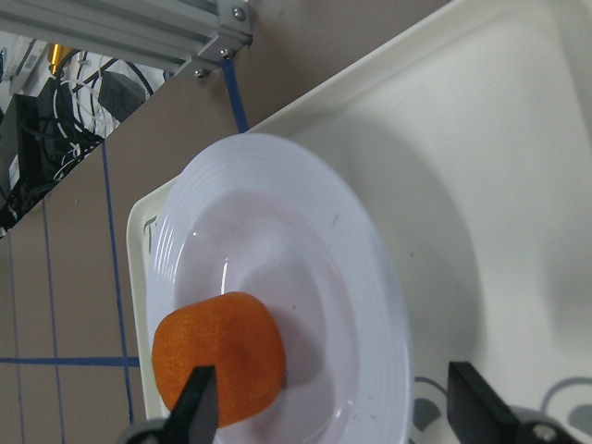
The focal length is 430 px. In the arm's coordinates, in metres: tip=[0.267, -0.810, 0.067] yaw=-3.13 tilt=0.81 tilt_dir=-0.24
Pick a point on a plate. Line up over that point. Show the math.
Plate: at (262, 221)
Spot straight below the gripper: (384, 358)
Gap right in the picture ≈ -0.095 m
Gap up in the picture ≈ 0.065 m
Picture right, in the arm's axes = (cos(yaw), sin(yaw)) = (cos(-3.13), sin(-3.13)) = (-1.000, -0.012)
Picture up, in the arm's axes = (-sin(yaw), cos(yaw)) = (0.012, -1.000)
Move = gap right · picture right + gap up · picture up = -0.095 · (-1.000, -0.012) + 0.065 · (0.012, -1.000) = (0.096, -0.064) m
New position = tip + move = (0.267, -0.810) + (0.096, -0.064) = (0.363, -0.874) m
Length of the move = √(0.096² + (-0.064)²) = 0.115 m
Lined up before the move (within 0.02 m)? 0.115 ≥ 0.02, so no
